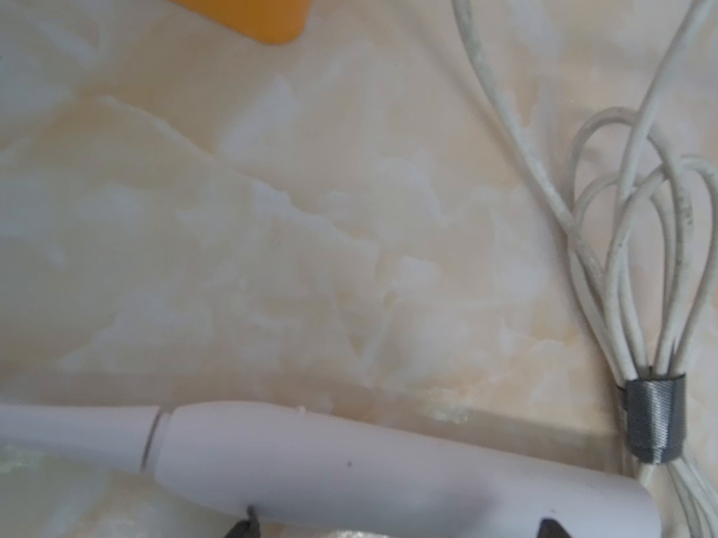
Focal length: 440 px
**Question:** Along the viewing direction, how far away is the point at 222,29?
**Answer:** I'd estimate 0.114 m.

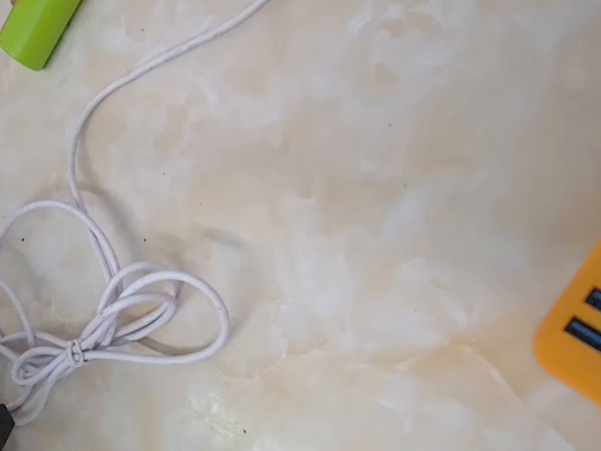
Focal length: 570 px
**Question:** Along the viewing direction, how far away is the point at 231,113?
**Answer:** I'd estimate 0.280 m.

